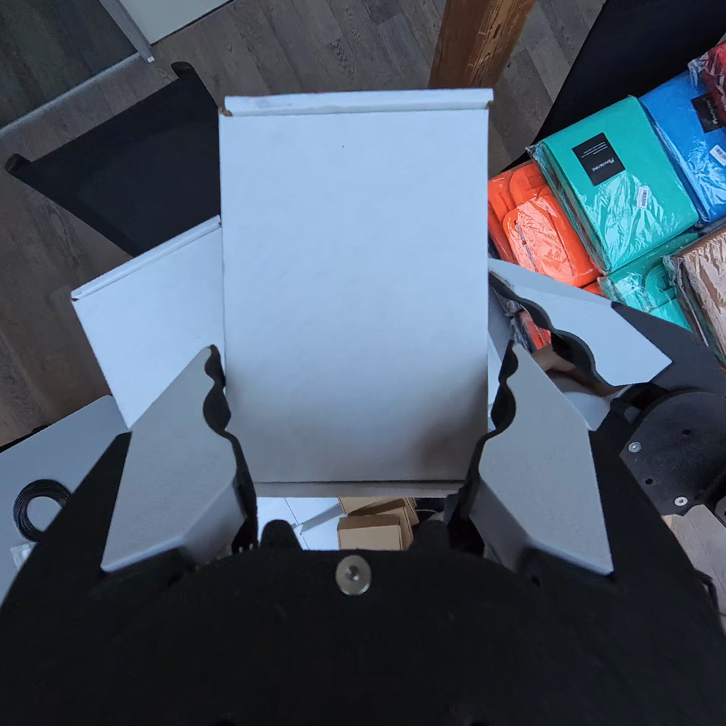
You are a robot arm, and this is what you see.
Need to know if the spot at pixel (629, 138) is further from the camera than the spot at pixel (211, 300). Return a boolean.

True

From this vantage point, how far off is the spot at pixel (545, 131)? Use centimeters.

98.2 cm

Which is closest to the camera between the spot at pixel (413, 29) and the spot at pixel (230, 108)?

The spot at pixel (230, 108)

Depth estimate for the spot at pixel (572, 435), please. Use centimeters.

8.0 cm

depth from camera for the spot at pixel (48, 266)
Use centimeters.

171.3 cm

